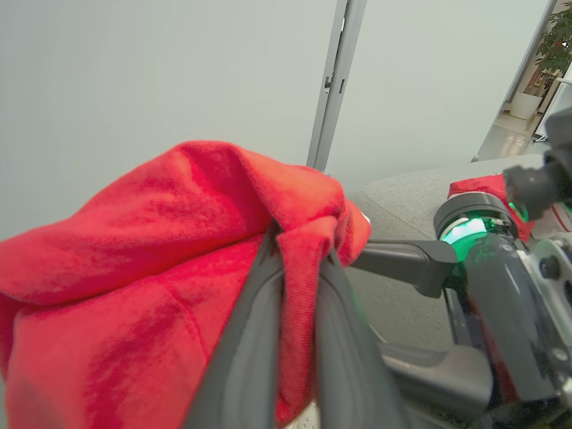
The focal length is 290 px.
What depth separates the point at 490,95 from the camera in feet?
3.665

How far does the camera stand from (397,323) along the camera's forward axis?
1.627 ft

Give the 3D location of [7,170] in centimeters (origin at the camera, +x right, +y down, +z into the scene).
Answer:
(-44.8, -7.0, 45.3)

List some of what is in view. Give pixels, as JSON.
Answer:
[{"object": "red garment", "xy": [145, 269]}]

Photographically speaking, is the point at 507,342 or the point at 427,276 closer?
the point at 507,342

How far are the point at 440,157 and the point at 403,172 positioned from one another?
8.75 inches

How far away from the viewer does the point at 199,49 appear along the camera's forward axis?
0.512m

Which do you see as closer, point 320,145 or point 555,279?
point 555,279

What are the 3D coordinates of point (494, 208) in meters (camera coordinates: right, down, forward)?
(0.113, -0.003, 0.155)

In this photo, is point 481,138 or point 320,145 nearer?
point 320,145

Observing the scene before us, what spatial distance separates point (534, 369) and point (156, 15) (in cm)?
59.1

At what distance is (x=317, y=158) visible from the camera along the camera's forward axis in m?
0.816

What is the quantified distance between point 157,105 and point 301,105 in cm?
32.9

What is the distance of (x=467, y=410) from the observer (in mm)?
92

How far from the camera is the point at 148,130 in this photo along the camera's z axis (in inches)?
21.22

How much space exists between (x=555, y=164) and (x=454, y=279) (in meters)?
0.069

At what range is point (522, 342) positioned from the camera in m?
0.098

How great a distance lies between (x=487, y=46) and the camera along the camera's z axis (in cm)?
94.1
